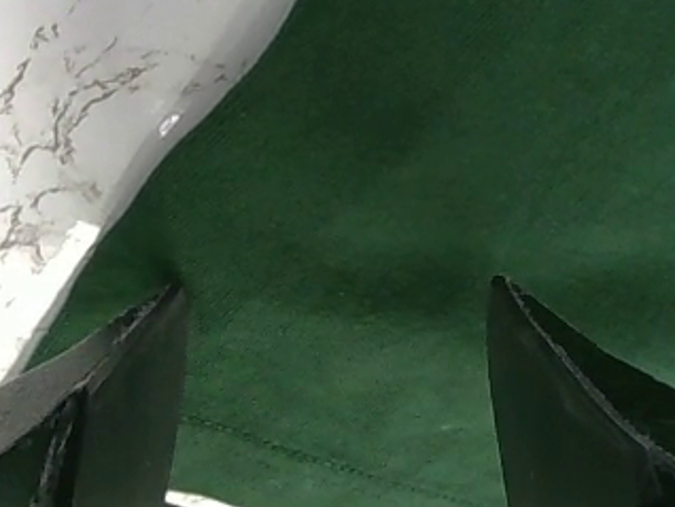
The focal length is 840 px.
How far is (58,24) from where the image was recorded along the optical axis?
117 millimetres

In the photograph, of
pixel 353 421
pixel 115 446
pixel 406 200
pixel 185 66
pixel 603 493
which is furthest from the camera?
pixel 353 421

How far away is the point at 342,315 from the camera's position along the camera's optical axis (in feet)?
0.535

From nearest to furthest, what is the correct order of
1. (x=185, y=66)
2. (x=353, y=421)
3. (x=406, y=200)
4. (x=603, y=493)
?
1. (x=603, y=493)
2. (x=185, y=66)
3. (x=406, y=200)
4. (x=353, y=421)

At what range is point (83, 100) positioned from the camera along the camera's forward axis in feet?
0.414

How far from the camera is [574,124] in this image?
14.0cm

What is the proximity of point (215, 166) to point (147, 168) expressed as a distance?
0.44 inches

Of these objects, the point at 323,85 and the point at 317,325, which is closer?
the point at 323,85

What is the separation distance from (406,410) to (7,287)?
8.7 cm

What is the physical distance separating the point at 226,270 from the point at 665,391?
0.268ft

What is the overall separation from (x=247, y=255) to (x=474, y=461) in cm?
8.6

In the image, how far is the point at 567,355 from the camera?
0.108 m

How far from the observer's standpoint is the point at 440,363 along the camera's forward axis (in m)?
0.175

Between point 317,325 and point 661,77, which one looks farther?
point 317,325

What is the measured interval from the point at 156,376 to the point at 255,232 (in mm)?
34

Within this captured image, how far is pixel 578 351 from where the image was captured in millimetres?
110

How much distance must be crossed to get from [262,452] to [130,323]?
0.075m

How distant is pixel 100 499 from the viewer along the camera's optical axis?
0.099 m

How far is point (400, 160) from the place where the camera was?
14.1cm

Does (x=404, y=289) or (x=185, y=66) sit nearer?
(x=185, y=66)

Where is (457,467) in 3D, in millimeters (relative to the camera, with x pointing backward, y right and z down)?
(-202, 29, 51)

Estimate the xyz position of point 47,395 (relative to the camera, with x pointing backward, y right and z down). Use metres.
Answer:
(-0.096, -0.033, 0.016)

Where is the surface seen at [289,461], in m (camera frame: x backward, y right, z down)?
(-0.192, -0.011, 0.047)
